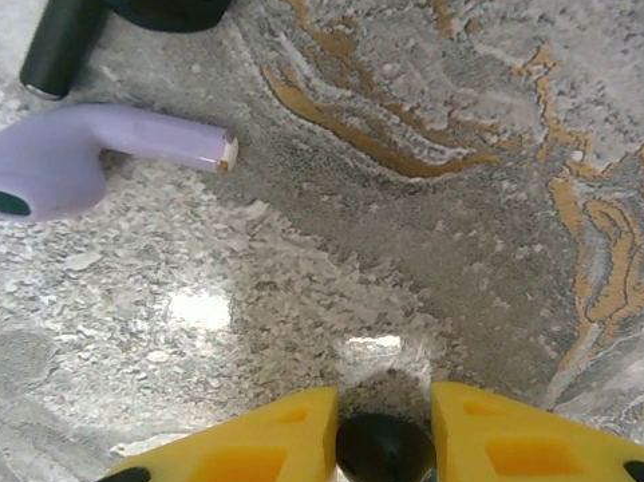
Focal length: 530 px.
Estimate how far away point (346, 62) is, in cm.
7.1
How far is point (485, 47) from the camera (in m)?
0.070
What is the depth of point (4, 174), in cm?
6.1
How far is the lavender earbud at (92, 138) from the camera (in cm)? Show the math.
Physical span: about 1.1 cm
Endpoints: (83, 105), (106, 189)
Span in pixels = sqrt((106 - 83)^2 + (189 - 105)^2) = 87 px
Depth = focal length * physical span / span in pixels = 530 * 1.1 / 87 = 6.7 cm
